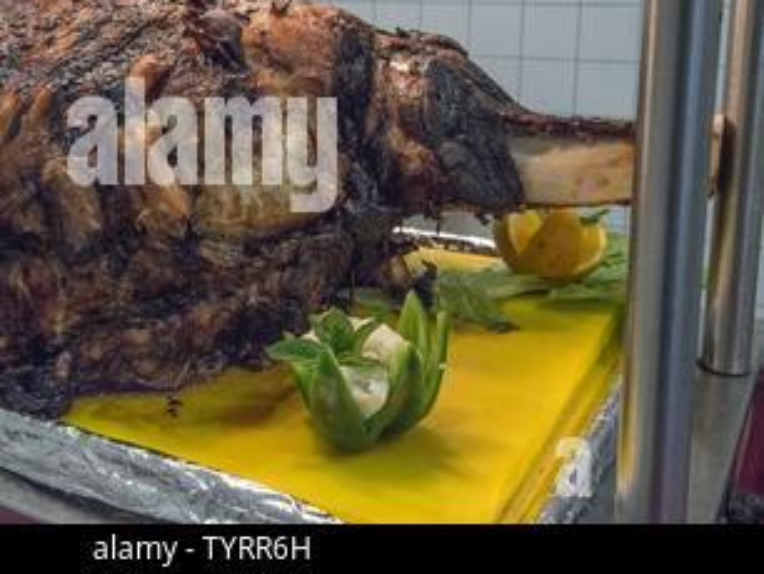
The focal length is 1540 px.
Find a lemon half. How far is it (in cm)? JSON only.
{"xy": [550, 243], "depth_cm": 114.1}
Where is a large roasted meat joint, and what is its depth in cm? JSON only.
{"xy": [148, 243], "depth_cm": 99.0}
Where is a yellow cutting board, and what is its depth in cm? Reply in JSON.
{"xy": [425, 462], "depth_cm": 91.3}
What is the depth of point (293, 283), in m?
1.01
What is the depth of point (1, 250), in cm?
102.2
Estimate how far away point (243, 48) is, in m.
1.02
